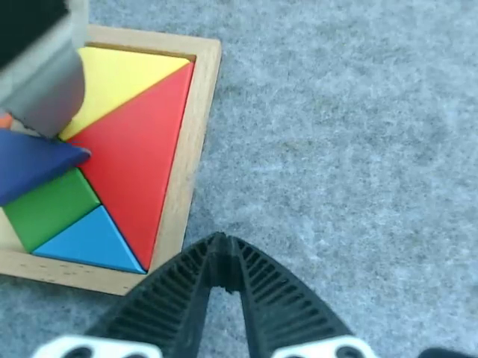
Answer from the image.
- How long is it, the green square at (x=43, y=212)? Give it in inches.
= 1.4
